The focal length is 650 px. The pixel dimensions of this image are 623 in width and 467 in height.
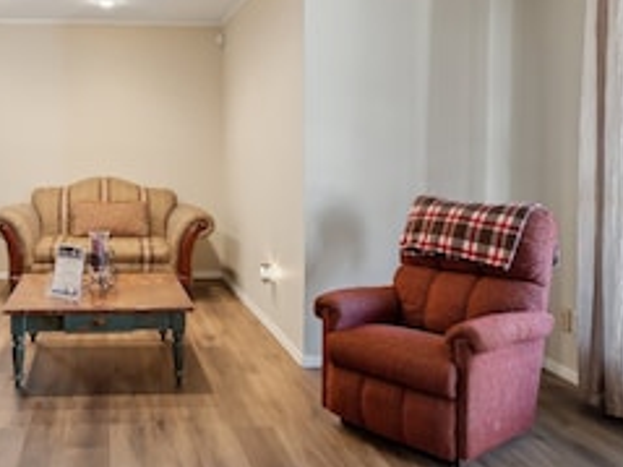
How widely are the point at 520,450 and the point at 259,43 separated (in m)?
3.10

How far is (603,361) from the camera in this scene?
151 inches

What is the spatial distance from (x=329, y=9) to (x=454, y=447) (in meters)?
2.37

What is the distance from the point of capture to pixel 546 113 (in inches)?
171

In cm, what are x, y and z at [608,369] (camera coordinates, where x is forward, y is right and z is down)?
(379, 133, 60)

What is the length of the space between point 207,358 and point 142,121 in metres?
2.92

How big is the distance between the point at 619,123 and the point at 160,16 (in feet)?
12.8

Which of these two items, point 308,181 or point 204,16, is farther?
point 204,16

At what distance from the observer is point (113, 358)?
408cm

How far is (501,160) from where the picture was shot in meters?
4.39

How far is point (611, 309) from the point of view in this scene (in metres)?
3.78

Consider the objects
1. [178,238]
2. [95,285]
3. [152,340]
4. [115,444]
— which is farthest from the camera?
[178,238]

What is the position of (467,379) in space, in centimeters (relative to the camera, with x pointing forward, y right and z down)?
(299, 56, 55)

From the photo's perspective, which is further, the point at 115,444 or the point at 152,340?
the point at 152,340

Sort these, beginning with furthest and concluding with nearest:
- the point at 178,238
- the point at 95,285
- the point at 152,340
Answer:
the point at 178,238 > the point at 152,340 > the point at 95,285

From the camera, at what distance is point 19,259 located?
4980 millimetres

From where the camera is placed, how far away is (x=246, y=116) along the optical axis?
5.45 m

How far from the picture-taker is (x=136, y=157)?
6239 mm

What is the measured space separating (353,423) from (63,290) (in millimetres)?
1589

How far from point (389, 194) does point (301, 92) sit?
809mm

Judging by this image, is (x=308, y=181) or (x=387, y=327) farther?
(x=308, y=181)

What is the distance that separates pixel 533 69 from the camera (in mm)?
4366

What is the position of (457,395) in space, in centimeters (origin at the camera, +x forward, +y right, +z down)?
(301, 52, 61)
